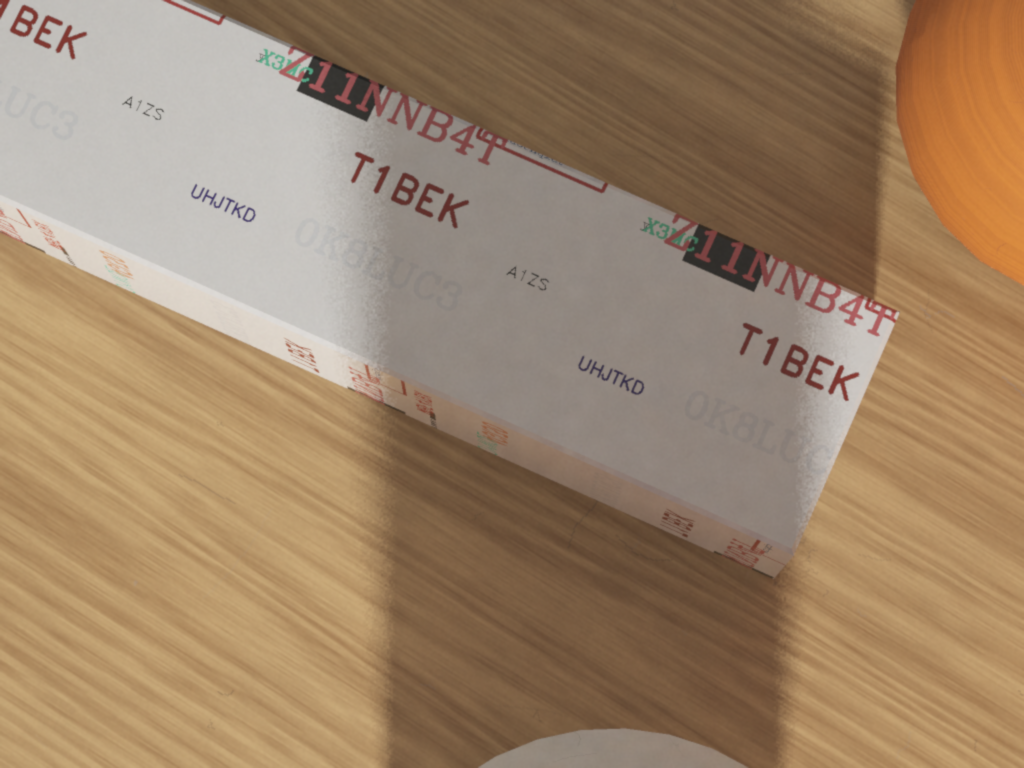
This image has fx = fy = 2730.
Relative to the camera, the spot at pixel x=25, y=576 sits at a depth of 46.8 cm.
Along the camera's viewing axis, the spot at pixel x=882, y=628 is 46.7 cm out.
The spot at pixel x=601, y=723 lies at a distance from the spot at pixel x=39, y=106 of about 14.0 cm.
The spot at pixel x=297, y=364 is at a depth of 47.3 cm.
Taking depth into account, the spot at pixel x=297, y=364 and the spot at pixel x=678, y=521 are 7.3 cm apart.
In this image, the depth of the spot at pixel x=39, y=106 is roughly 44.8 cm.
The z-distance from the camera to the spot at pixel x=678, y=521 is 45.4 cm.
